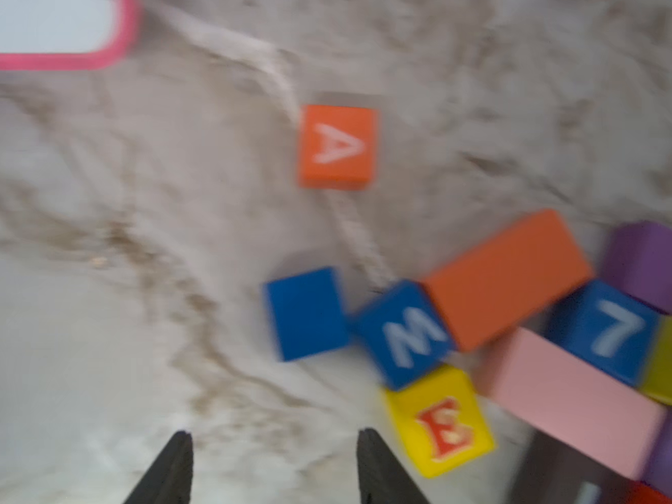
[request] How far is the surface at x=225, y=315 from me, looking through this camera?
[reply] Approximately 14.0cm
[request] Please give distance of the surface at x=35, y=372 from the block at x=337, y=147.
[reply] Approximately 15.4cm
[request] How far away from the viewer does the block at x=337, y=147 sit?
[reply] Approximately 14.0cm
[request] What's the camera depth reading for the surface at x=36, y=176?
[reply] Approximately 13.0cm
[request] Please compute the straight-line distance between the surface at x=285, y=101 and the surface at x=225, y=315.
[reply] Approximately 9.3cm
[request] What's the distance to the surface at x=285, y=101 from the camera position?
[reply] Approximately 15.3cm
